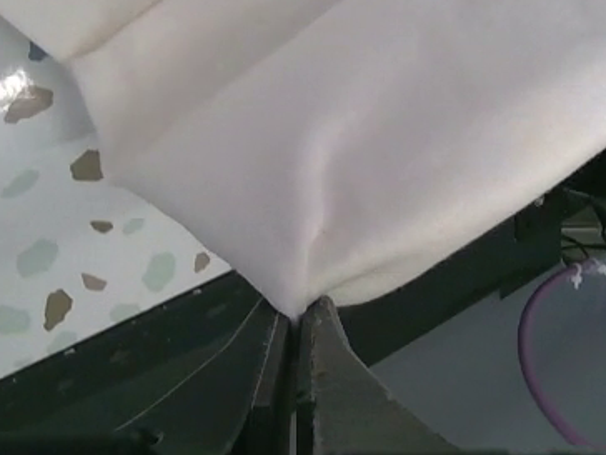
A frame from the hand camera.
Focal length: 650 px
I want to know how far the point at [476, 354] is from the camera. Use cm. No need to be exact.
Answer: 49 cm
Tell me the distance between the point at [596, 140] and the point at [432, 169]. Use cm. No need to be exact.
Answer: 4 cm
How far away does the point at [432, 169] sit from the point where this was shot in cm? No need to be exact.
Answer: 15 cm
Say which is more distant from the camera: the point at [463, 172] or the point at [0, 307].
Answer: The point at [0, 307]
